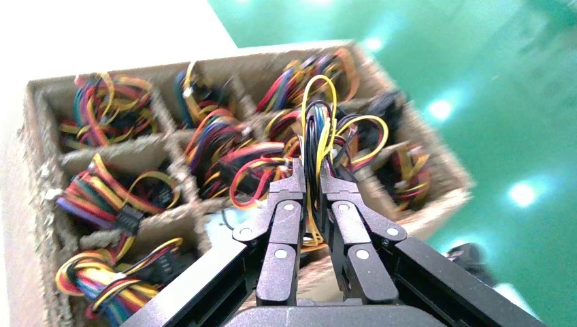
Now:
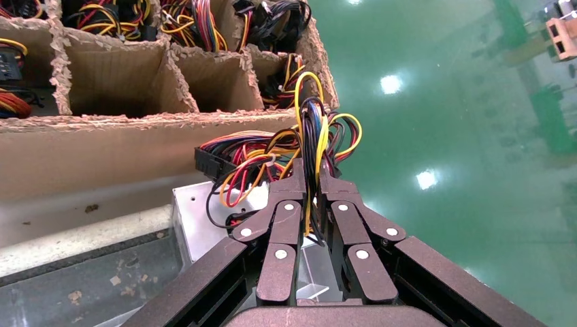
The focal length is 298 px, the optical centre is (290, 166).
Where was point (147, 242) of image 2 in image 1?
out of view
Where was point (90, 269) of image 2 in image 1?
out of view
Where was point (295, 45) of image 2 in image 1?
[396, 136]
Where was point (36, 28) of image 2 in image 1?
[182, 217]
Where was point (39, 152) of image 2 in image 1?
out of view
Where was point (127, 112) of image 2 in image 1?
hidden
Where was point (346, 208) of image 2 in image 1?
on the gripper
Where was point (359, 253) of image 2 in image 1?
on the gripper
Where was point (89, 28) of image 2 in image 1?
[218, 195]
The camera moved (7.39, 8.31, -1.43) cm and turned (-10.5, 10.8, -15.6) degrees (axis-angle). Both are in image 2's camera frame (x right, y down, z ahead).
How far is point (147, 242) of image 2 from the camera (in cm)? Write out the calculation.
Same point in image 1: out of view, so can't triangulate
Estimated depth: about 40.5 cm
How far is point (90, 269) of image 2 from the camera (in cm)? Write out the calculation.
Same point in image 1: out of view, so can't triangulate
Estimated depth: about 36.5 cm
